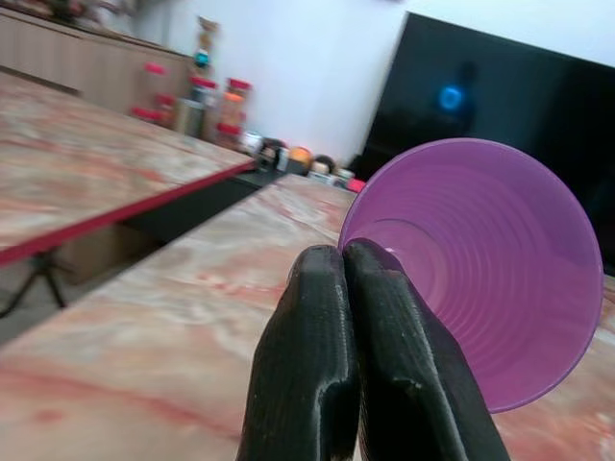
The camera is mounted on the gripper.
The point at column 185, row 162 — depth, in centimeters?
80.3

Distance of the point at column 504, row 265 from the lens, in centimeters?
14.3

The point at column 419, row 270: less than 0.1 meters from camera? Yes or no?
no

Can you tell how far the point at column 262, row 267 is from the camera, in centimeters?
46.5

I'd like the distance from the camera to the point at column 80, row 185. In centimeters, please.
55.3

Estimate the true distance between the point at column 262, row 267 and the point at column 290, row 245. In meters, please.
0.091

